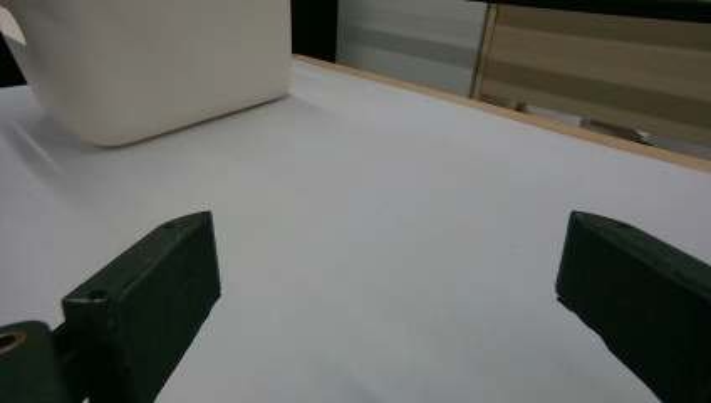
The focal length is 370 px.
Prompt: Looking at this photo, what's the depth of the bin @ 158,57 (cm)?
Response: Approx. 32.1 centimetres.

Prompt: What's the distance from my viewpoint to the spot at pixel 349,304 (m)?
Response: Approx. 0.193 metres.

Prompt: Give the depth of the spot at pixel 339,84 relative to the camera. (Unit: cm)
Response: Approx. 52.3 centimetres.

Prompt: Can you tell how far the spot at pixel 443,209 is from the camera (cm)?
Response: Approx. 26.9 centimetres.

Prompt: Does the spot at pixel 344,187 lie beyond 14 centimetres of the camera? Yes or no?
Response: Yes.

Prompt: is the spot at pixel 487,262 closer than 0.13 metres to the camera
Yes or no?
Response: No.

